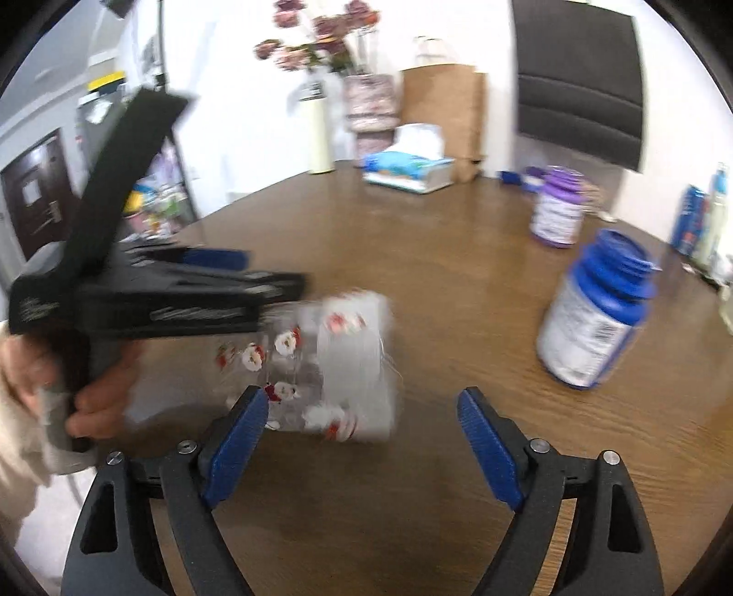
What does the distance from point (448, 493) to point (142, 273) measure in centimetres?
17.1

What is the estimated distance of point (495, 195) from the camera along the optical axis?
1.428 feet

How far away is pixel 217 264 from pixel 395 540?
210 millimetres

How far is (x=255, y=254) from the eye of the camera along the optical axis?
0.32 metres

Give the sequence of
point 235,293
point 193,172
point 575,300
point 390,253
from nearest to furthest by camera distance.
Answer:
point 235,293
point 575,300
point 390,253
point 193,172

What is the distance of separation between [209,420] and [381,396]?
0.12 meters

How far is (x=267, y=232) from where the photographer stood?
1.190 ft

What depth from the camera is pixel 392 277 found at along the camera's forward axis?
0.842 feet

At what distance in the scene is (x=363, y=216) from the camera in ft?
1.22

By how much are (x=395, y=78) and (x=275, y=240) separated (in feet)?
1.73

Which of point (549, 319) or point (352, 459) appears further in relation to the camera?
point (549, 319)

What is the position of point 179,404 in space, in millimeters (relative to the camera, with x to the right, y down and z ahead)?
(-131, 67, 164)

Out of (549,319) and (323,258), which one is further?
(323,258)

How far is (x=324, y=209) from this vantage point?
407 mm

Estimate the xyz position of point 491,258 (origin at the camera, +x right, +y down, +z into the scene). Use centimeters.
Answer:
(13.8, -5.5, 27.3)

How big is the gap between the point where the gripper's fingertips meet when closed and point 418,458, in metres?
0.05

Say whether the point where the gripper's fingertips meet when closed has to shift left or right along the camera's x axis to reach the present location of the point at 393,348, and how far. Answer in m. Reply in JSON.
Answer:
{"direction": "right", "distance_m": 0.021}

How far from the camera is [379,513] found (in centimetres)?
11.1

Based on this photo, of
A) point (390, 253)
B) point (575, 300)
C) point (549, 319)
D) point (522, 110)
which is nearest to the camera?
point (575, 300)

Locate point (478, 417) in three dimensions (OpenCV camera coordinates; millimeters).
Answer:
(42, 39, 91)

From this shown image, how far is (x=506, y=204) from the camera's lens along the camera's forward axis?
40.1 cm

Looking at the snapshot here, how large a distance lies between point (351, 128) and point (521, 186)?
1.318 feet

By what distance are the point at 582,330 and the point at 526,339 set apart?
6.3 cm

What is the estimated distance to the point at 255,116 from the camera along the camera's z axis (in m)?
0.81

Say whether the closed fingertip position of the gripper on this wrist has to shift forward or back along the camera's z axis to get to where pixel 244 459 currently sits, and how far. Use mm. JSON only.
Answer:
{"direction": "back", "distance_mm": 49}

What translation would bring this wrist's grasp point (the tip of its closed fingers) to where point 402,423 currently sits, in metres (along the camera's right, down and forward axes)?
(0.023, 0.028, 0.020)

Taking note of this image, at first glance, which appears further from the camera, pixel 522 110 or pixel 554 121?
pixel 522 110
